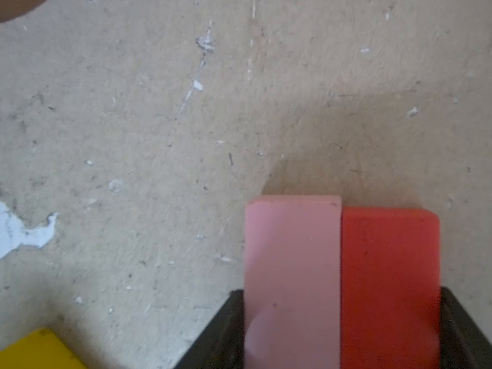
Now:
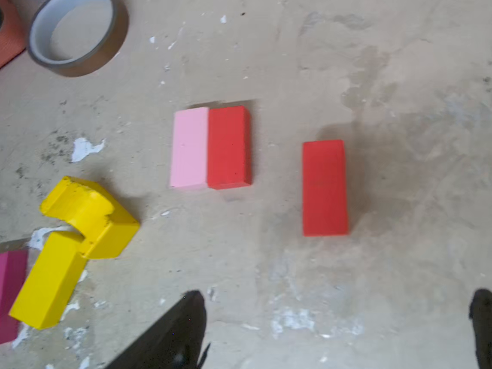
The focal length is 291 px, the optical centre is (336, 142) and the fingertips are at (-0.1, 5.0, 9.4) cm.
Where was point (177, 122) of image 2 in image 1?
[254, 231]
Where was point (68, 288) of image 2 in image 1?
out of view
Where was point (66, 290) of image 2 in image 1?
out of view
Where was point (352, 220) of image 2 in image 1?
out of view
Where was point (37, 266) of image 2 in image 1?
out of view
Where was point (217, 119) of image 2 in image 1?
[363, 240]
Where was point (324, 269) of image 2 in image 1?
out of view
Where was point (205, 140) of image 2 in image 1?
[336, 303]
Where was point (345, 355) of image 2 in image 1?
out of view
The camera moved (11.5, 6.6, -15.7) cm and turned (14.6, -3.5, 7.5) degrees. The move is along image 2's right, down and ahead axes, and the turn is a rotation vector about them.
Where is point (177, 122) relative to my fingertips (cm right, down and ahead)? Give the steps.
Match in image 1: (254, 231)
Lens distortion: small
With the camera's turn undone = (254, 231) rotated by (-14.6, 3.5, -7.5) degrees = (283, 329)
Parallax in y = 329 - 122 = 207 px
Pixels from centre = 329 - 142 = 187 px
Depth = (focal length * move down - pixels from centre * move ahead) / parallax = (291 * 6.6 - 187 * (-15.7)) / 207 = (1920.6 - (-2935.9)) / 207 = 4856.5 / 207 = 23.5 cm
Right of the camera = (x - centre x) * depth / focal length = (177 - 336) * 23.5 / 291 = -12.8 cm
Down from the camera = (y - centre y) * depth / focal length = (122 - 142) * 23.5 / 291 = -1.6 cm
Offset = (right, down, depth) - fingertips = (-12.8, -1.6, 23.5) - (-0.1, 5.0, 9.4) = (-12.7, -6.6, 14.1) cm
Between the fingers? no
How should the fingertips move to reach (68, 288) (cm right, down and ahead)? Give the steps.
Match in image 1: out of view, so can't triangulate
Depth: about 21.7 cm
Right of the camera: about -20.1 cm
Down from the camera: about 10.2 cm
Offset = (right, down, depth) - fingertips = (-20.1, 10.2, 21.7) - (-0.1, 5.0, 9.4) = (-20.0, 5.2, 12.3) cm
Between the fingers? no
